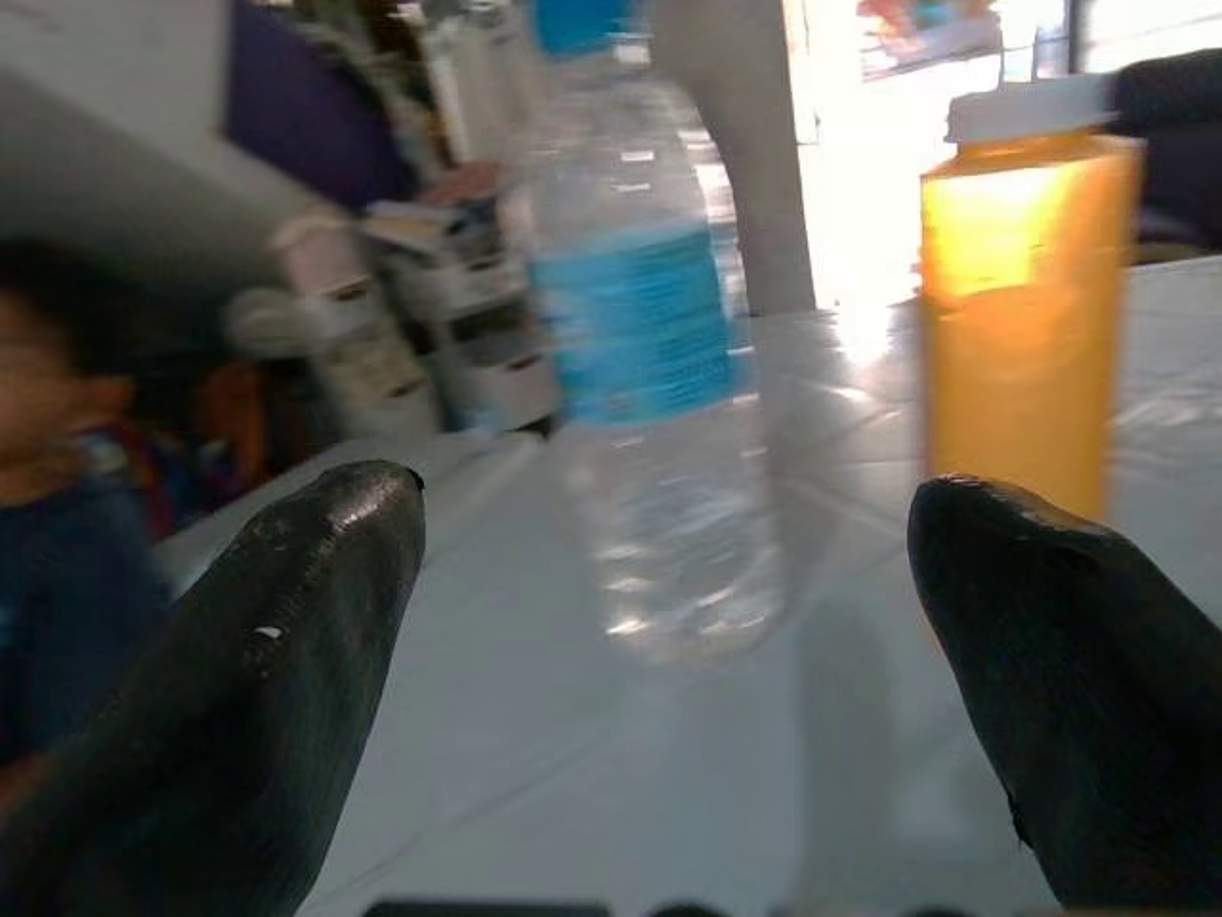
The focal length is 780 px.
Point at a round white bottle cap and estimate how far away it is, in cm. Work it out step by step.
Pixel: (1045, 106)
Edge pixels: (1025, 82), (1032, 135)
Size in pixels = sqrt((1032 - 1025)^2 + (135 - 82)^2) = 53 px
Actual size: about 1.3 cm
Distance = focal length * actual size / size in pixels = 780 * 1.3 / 53 = 19.1 cm
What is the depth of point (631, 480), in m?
0.242
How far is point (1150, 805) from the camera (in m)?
0.061
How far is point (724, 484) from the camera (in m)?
0.249
